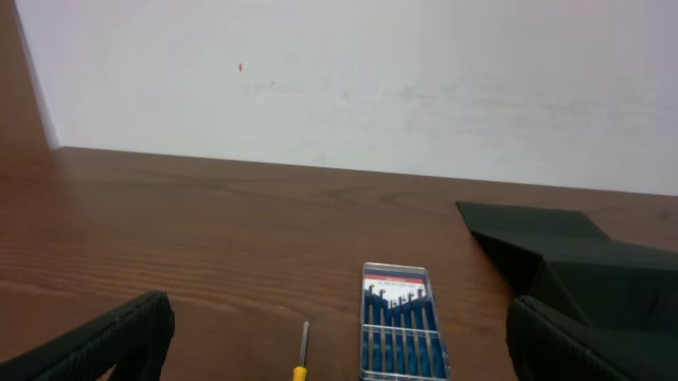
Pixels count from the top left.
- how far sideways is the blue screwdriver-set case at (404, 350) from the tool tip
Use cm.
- 5.2 cm to the right
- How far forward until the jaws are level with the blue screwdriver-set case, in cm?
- about 12.4 cm
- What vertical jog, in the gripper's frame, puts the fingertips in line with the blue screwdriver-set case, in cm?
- 16.9 cm down
